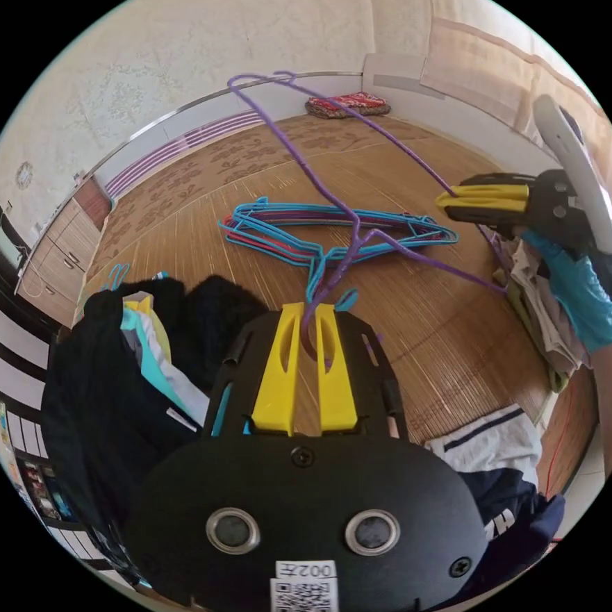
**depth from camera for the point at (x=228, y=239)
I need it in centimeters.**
43.6 cm.

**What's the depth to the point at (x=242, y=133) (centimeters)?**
102.9 cm.

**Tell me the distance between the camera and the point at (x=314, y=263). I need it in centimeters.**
29.9 cm.

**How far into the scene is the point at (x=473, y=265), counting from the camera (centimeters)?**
33.1 cm.

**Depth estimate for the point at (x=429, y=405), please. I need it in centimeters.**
22.9 cm.

